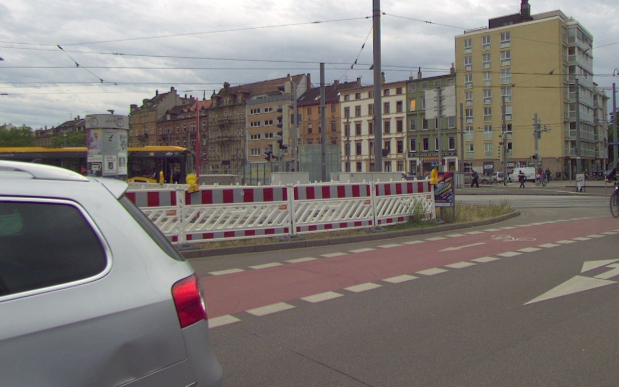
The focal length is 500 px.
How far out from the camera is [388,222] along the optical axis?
11.3 m

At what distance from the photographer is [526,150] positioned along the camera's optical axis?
2930 inches

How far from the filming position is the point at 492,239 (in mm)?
9984

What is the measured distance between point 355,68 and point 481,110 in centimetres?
6389

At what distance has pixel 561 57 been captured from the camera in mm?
70796

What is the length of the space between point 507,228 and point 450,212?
1607mm

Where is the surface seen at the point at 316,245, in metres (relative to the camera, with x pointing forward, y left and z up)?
(9.63, -0.15, -0.94)

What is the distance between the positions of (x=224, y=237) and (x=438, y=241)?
4076 mm

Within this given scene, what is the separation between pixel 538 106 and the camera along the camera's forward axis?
73.0m

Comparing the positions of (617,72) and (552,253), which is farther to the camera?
(617,72)

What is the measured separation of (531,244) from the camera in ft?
30.4

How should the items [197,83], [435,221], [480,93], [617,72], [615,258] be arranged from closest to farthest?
[615,258], [435,221], [617,72], [197,83], [480,93]

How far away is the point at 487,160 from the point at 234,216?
2741 inches

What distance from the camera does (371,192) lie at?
36.6ft

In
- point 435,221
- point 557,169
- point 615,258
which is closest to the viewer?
point 615,258

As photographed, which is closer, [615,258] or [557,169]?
[615,258]

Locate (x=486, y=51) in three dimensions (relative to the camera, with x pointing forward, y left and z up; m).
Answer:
(78.36, -27.98, 21.49)

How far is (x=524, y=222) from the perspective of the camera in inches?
504

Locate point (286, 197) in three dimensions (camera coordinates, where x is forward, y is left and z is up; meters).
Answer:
(9.78, 0.43, -0.07)

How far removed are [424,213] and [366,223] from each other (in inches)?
80.1

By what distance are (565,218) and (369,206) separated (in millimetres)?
5655

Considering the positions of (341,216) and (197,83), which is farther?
(197,83)

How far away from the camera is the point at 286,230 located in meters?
9.75
